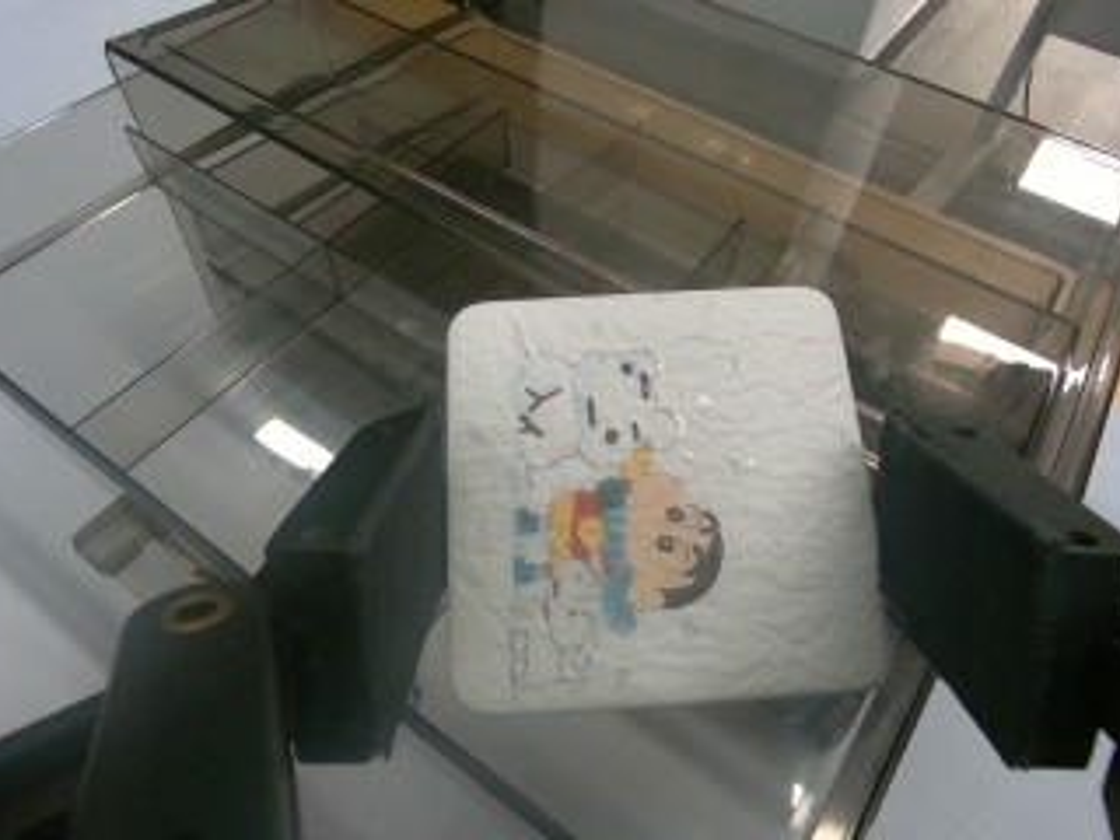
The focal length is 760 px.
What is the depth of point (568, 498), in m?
0.09
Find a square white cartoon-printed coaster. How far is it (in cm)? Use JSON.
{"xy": [663, 544], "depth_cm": 8.6}
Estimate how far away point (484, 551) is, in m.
0.09
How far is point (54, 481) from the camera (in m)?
0.23
